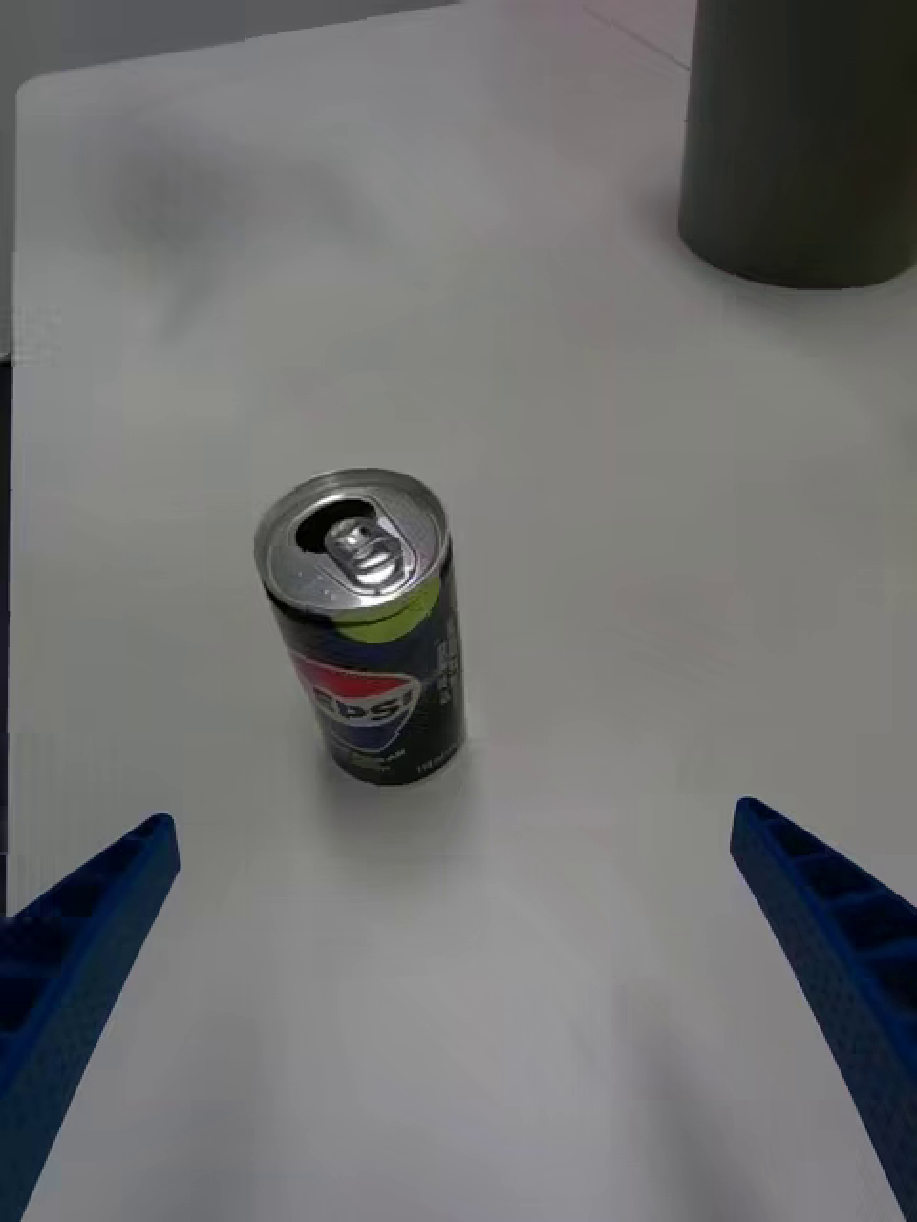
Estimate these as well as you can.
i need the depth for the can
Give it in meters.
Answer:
0.19 m
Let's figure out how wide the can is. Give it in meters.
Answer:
0.05 m
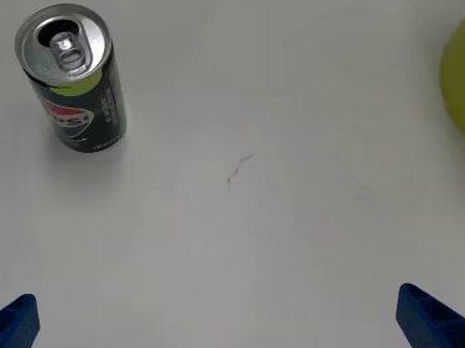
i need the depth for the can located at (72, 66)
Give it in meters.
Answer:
0.26 m
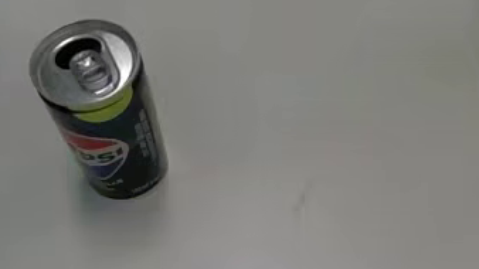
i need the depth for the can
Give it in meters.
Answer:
0.25 m
